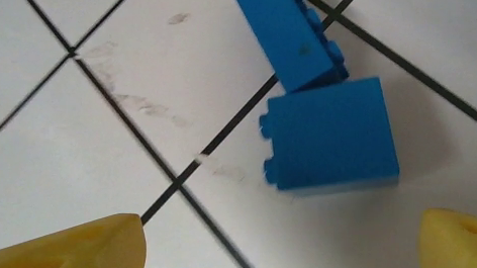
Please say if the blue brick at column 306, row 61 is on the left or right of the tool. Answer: Right, as far as I can tell.
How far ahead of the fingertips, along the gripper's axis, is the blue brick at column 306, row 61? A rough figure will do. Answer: Roughly 0.06 m ahead of the tips.
